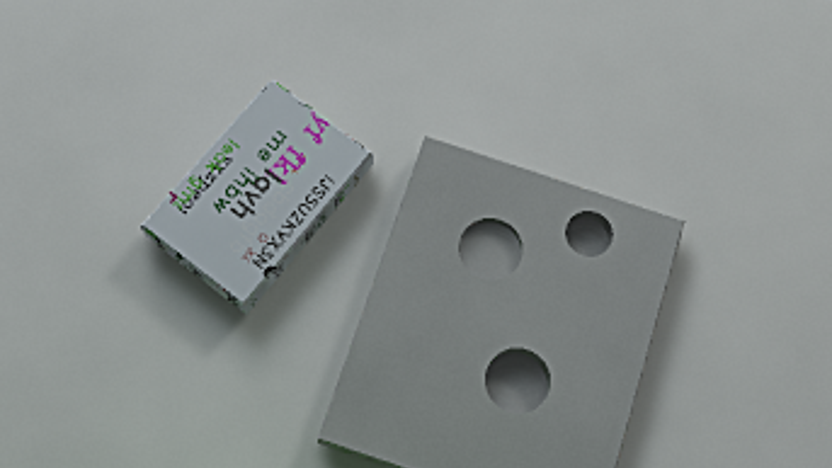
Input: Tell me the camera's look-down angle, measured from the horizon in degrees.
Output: 73°
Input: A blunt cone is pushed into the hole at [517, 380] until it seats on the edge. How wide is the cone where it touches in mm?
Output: 17 millimeters
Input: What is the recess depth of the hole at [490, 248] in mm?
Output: 3 millimeters
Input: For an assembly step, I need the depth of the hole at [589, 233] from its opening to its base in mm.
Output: 6 millimeters
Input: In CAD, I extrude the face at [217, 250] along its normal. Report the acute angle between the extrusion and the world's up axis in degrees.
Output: 0°
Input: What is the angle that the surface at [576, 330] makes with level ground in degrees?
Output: 0°
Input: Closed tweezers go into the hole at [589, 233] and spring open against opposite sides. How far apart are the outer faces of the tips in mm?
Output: 13 millimeters
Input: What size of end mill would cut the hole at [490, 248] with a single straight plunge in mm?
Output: 17 millimeters
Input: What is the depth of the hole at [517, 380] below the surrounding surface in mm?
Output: 6 millimeters
